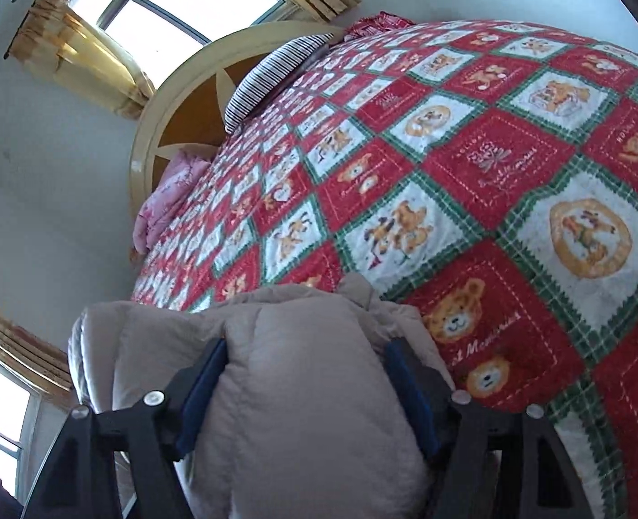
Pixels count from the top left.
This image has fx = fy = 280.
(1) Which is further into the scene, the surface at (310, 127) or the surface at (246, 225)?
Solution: The surface at (310, 127).
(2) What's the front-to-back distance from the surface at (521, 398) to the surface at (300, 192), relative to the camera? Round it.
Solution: 0.24 m.
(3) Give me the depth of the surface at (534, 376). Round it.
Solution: 0.08 m.
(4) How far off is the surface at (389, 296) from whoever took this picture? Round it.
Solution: 0.16 m.
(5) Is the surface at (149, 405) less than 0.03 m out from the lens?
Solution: No.
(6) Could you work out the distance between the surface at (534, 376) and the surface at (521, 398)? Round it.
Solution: 0.01 m.
